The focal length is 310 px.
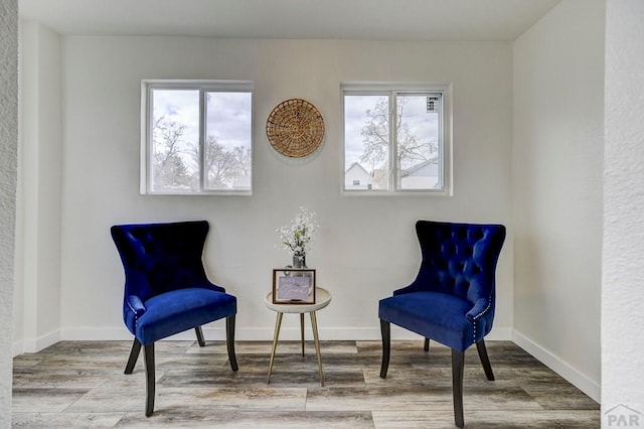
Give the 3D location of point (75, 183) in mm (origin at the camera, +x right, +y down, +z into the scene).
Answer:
(-2070, -258, 2643)

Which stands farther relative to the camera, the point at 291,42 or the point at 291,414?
the point at 291,42

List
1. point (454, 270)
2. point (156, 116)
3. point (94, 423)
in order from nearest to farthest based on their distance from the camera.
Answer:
point (94, 423)
point (454, 270)
point (156, 116)

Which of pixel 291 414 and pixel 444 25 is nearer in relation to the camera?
pixel 291 414

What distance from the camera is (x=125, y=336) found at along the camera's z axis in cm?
266

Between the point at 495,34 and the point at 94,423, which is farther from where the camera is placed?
the point at 495,34

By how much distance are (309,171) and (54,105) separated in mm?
2153

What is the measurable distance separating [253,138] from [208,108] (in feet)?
1.67

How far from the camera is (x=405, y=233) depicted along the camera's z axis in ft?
8.87

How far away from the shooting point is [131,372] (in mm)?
2143

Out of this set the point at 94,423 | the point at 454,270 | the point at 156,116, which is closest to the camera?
the point at 94,423

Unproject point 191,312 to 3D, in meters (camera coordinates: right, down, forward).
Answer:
(-0.81, 0.61, 1.96)

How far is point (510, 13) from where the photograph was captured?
2301 millimetres

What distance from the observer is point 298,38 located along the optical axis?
2.64m

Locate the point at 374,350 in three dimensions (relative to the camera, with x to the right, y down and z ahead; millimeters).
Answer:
(417, 1075, 2477)

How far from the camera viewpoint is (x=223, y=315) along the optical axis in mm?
2123

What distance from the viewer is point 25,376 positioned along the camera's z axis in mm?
2102

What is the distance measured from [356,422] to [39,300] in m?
2.58

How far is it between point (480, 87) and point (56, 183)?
3.65 meters

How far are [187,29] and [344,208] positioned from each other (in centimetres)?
193

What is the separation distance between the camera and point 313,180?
269 centimetres

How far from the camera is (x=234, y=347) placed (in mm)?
2414

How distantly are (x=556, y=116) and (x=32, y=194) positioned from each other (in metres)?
3.94
